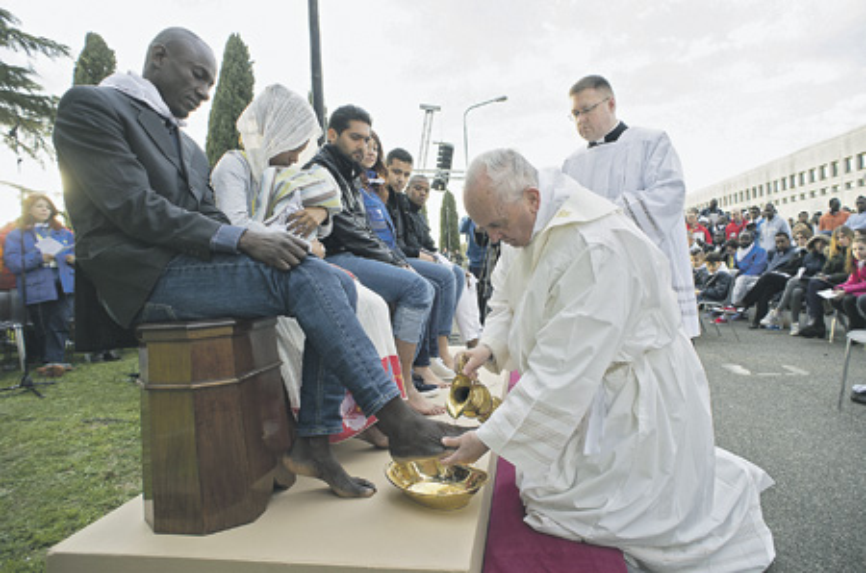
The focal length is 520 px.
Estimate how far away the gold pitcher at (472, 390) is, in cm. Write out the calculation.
Opposite edges: (460, 359), (499, 404)
Actual size: about 25.9 cm
Apparent size = sqrt((499 - 460)^2 + (404 - 359)^2) = 60 px
Distance from the camera = focal length * actual size / apparent size = 520 * 25.9 / 60 = 224.5 cm
